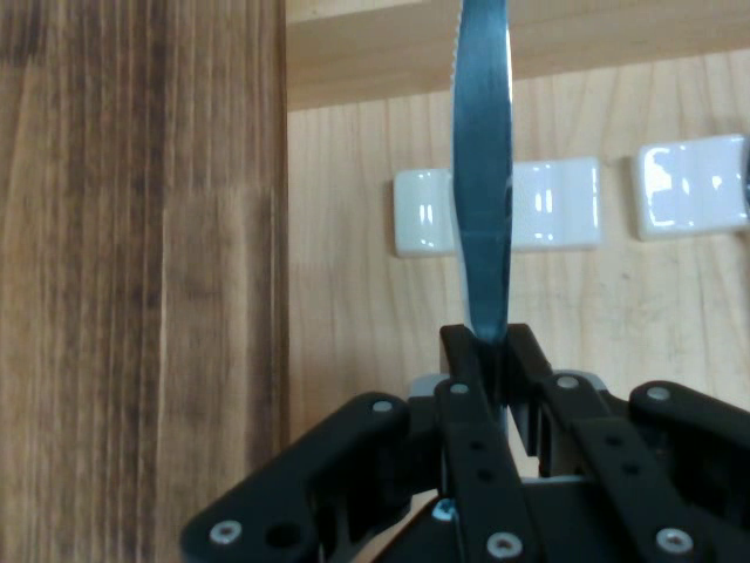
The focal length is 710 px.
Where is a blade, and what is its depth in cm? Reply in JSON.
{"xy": [483, 96], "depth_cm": 17.1}
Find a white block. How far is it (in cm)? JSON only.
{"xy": [691, 181], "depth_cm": 33.9}
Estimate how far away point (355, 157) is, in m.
0.397
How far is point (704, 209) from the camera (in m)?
0.336
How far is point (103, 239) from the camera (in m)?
0.301
